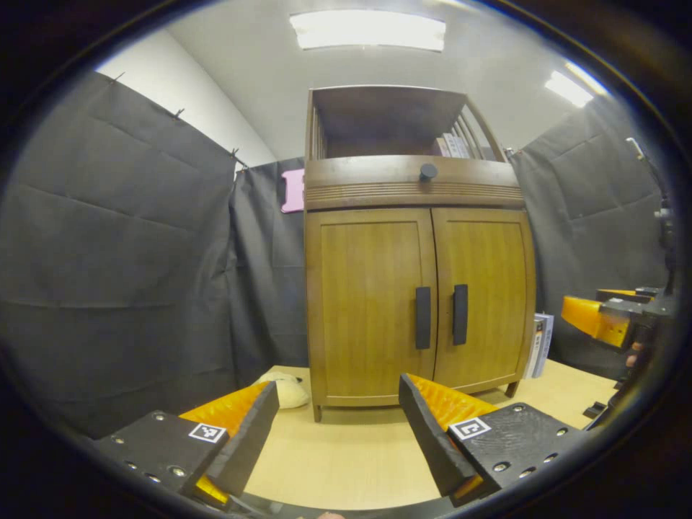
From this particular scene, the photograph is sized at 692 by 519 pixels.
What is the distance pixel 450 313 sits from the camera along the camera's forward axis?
20.60 inches

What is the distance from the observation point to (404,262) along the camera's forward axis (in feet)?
1.80

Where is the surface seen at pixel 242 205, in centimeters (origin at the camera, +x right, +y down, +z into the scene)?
(-80.6, -48.6, 164.0)

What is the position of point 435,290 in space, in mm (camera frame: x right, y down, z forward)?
(221, 85, 537)

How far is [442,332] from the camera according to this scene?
0.52m

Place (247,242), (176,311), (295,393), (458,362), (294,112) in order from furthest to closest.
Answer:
(294,112) > (247,242) > (176,311) > (295,393) > (458,362)

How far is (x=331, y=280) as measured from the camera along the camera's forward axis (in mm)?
547

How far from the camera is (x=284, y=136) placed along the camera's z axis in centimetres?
253.5

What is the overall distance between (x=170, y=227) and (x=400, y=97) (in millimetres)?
1452

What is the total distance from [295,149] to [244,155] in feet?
3.01

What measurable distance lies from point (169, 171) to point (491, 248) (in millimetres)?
1680

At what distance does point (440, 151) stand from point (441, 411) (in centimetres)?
106.5

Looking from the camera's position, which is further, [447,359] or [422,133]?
[422,133]

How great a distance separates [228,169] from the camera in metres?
1.67

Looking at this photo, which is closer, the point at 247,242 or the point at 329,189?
the point at 329,189

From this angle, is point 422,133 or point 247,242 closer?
point 422,133

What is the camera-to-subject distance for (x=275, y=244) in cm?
160.9

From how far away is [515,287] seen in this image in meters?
0.52

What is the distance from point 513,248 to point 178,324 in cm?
155.8

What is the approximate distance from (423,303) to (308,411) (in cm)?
55.9

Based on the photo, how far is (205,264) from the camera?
131.1cm

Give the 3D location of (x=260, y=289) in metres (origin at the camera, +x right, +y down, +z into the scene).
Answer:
(-0.595, 0.238, 1.519)

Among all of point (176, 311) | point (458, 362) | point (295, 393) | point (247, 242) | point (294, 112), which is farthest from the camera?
point (294, 112)
